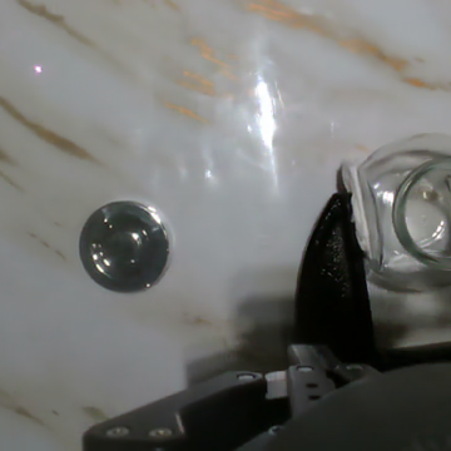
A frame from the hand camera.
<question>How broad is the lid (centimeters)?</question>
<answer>5.5</answer>
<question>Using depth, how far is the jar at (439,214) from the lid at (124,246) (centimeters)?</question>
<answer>18.5</answer>
